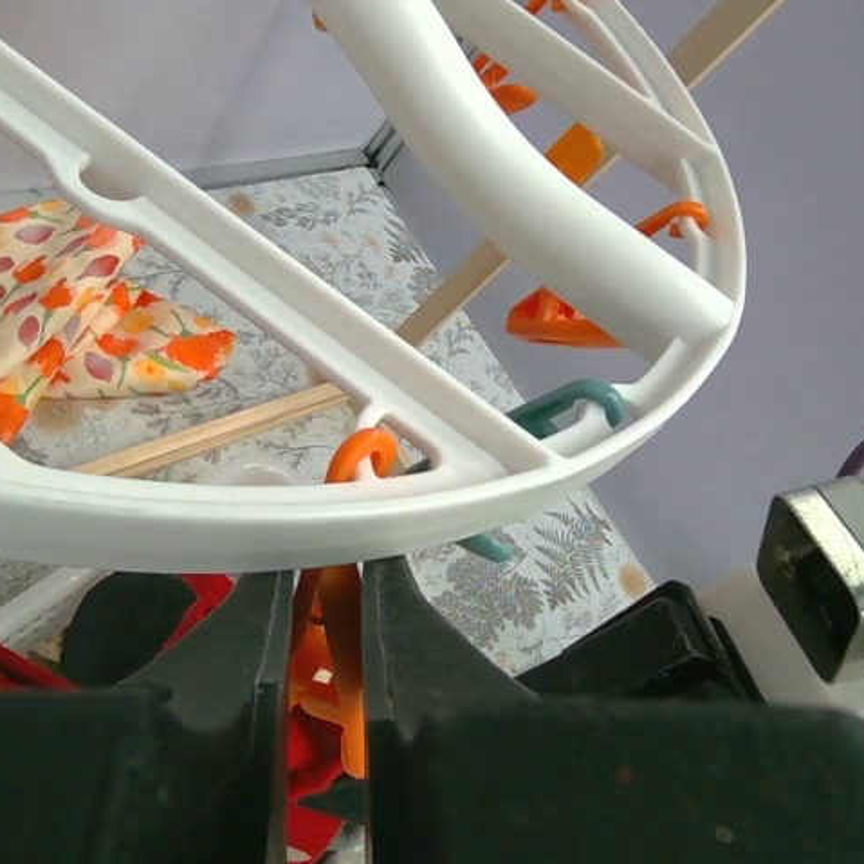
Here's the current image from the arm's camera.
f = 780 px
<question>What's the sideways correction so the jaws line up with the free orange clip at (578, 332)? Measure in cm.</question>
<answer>Right by 6.2 centimeters.</answer>
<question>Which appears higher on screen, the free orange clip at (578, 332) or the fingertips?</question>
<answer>The free orange clip at (578, 332).</answer>
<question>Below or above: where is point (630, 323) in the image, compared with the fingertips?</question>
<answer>Above.</answer>
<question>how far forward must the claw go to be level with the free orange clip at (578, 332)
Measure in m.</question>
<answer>Around 0.067 meters.</answer>
